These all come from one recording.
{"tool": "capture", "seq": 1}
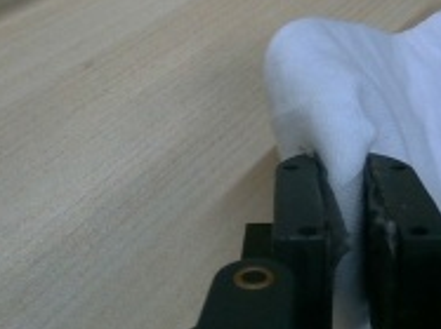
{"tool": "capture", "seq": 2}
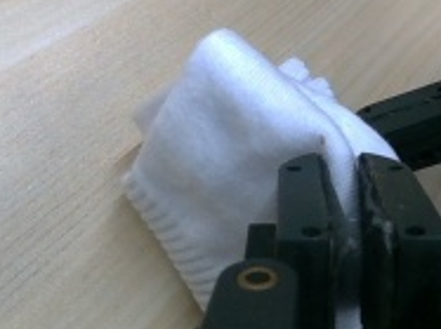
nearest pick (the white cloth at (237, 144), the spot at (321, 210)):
spot at (321, 210)
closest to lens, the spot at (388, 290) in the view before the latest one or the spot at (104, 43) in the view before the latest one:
spot at (388, 290) in the view before the latest one
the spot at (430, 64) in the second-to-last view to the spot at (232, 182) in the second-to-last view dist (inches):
4
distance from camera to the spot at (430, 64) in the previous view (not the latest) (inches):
7
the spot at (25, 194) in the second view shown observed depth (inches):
6
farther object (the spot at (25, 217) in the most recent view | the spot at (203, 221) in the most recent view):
spot at (25, 217) in the most recent view
